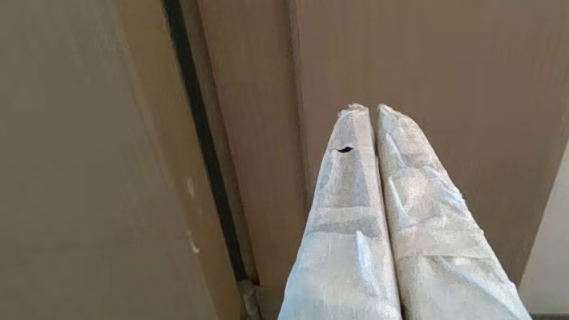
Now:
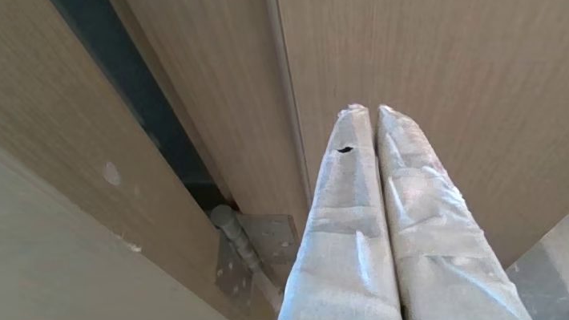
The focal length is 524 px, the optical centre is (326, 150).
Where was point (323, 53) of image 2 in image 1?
[327, 99]
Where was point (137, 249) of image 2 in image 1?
[196, 250]
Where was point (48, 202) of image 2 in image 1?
[157, 182]
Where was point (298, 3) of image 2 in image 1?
[313, 64]
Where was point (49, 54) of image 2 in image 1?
[176, 92]
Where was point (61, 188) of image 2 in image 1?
[169, 168]
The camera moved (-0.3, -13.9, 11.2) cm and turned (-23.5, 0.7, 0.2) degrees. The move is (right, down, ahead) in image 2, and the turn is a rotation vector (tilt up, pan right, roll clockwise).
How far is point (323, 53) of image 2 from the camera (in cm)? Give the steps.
In image 1: (327, 99)
Lens distortion: small
With the camera's turn undone = (327, 99) rotated by (23.5, -0.7, -0.2) degrees = (320, -141)
Shift in y = -141 - 53 = -194 px
Pixels from centre = -141 - 150 = -291 px
Depth = (focal length * move down - pixels from centre * move ahead) / shift = (524 * (-13.9) - (-291) * 11.2) / (-194) = (-7283.6 - (-3259.2)) / (-194) = -4024.4 / (-194) = 20.7 cm
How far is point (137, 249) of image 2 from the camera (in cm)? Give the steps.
In image 1: (196, 250)
Lens distortion: small
With the camera's turn undone = (196, 250) rotated by (23.5, -0.7, -0.2) degrees = (188, 32)
Shift in y = 32 - 249 = -217 px
Pixels from centre = 32 - 150 = -118 px
Depth = (focal length * move down - pixels from centre * move ahead) / shift = (524 * (-13.9) - (-118) * 11.2) / (-217) = (-7283.6 - (-1321.6)) / (-217) = -5962 / (-217) = 27.5 cm
